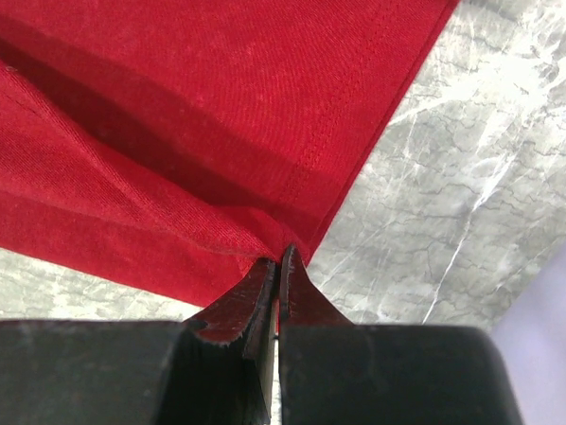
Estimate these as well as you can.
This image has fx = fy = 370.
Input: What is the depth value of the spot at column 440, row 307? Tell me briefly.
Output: Maybe 208 mm.
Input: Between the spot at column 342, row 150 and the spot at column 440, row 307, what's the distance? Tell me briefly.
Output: About 110 mm.
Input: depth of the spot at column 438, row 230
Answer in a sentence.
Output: It's about 190 mm away.
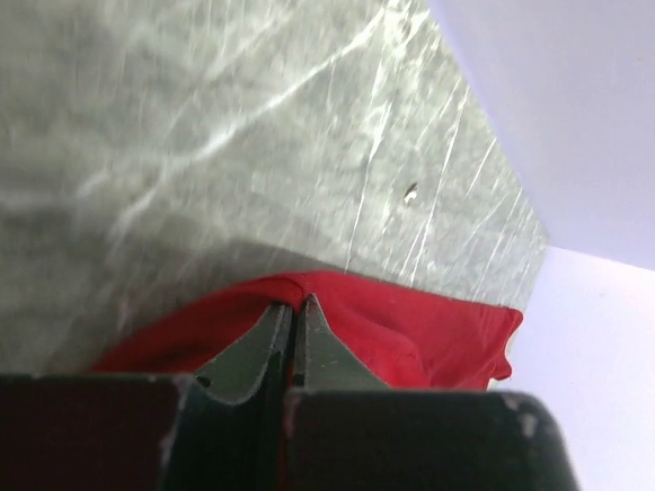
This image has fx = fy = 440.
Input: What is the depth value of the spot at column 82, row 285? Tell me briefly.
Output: Maybe 129 mm.
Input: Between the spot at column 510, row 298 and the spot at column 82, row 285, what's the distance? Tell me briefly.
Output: About 615 mm.
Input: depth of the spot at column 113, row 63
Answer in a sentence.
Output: It's about 119 mm away.
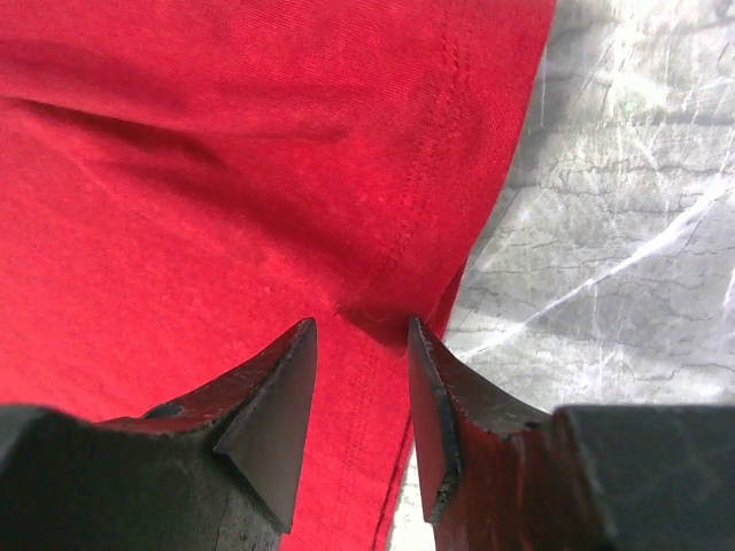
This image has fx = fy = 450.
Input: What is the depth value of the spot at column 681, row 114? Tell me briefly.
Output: Maybe 116 mm.
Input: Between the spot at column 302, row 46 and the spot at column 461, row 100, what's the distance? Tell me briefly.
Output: About 50 mm.
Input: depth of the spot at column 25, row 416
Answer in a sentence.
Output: It's about 34 mm away.
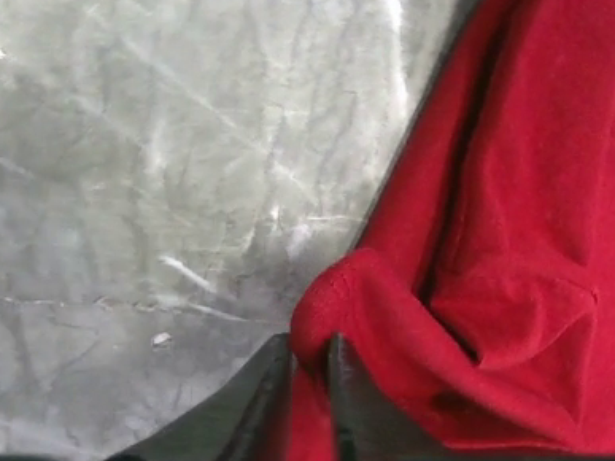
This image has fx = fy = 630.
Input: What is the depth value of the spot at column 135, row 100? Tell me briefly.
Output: Maybe 132 mm.
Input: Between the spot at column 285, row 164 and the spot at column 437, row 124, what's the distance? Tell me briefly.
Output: About 42 mm.
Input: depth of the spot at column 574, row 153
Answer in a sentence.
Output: It's about 175 mm away.
